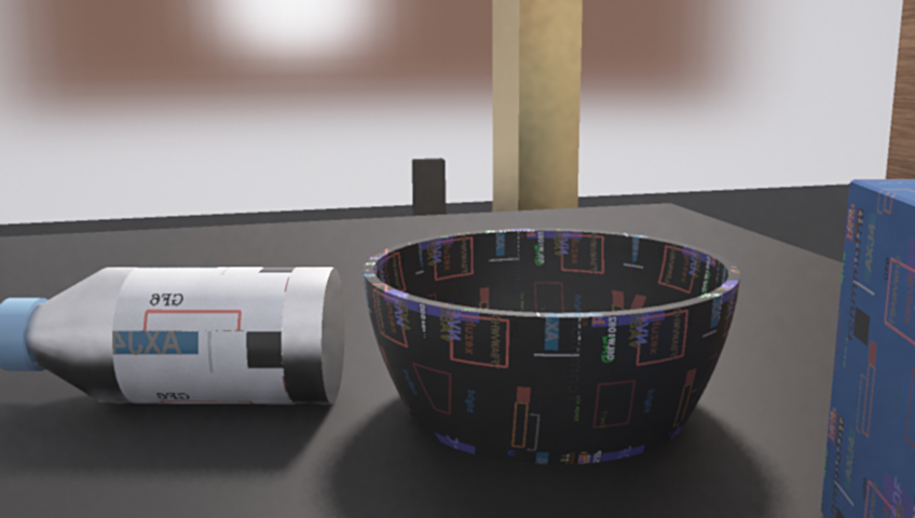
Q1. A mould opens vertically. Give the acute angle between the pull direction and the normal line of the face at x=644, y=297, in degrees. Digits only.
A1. 75

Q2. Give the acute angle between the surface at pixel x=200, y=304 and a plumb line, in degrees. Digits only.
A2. 43

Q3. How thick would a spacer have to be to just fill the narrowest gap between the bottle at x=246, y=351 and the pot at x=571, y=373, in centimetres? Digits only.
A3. 1.4

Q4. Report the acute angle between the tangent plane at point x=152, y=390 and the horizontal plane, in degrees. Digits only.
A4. 56

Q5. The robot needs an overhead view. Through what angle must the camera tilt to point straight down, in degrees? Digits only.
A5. 77

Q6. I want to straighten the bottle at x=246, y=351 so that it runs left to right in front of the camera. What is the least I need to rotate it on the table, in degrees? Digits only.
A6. 2

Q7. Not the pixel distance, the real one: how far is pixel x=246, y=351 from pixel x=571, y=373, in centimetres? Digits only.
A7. 12.7

